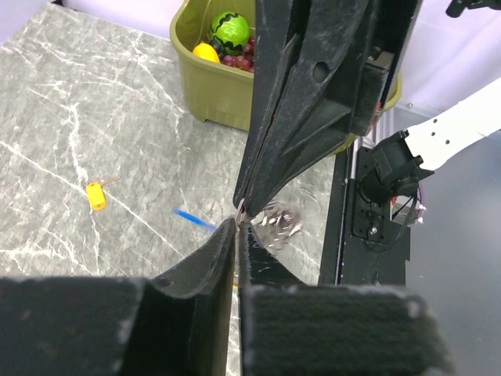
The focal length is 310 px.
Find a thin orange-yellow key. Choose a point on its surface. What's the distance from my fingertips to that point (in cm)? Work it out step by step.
Where the fingertips would meet: pixel (237, 226), depth ≈ 14.9 cm
Thin orange-yellow key: pixel (95, 189), depth ≈ 50.1 cm
Ahead = object depth - fingertip depth = 50.1 - 14.9 = 35.2 cm
Right of the fingertips ≈ -24.8 cm
Down from the fingertips ≈ -1.8 cm
Distance = √(ahead² + right² + down²) = √(35.2² + (-24.8)² + (-1.8)²) = 43.1 cm
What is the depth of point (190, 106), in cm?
57.0
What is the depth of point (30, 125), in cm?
53.7
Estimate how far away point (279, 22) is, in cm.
12.9
